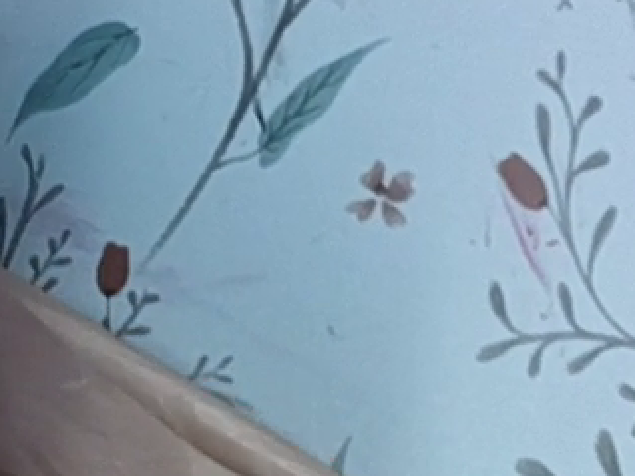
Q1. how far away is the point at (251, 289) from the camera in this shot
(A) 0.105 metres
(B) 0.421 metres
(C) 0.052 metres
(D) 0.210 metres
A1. A

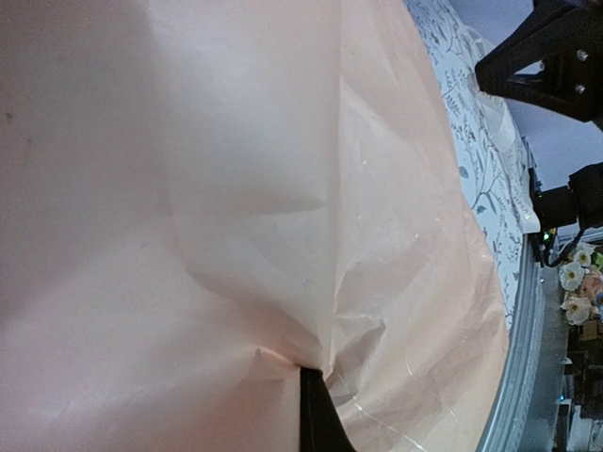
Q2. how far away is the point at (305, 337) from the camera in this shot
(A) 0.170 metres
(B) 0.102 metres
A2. B

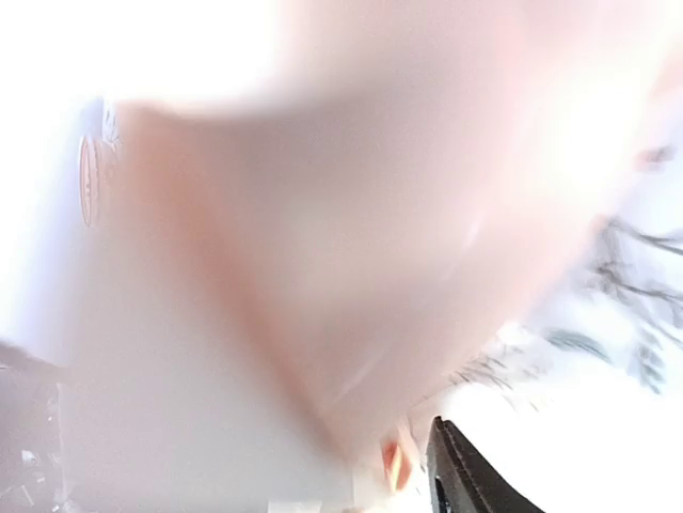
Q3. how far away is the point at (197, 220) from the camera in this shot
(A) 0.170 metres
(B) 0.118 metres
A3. A

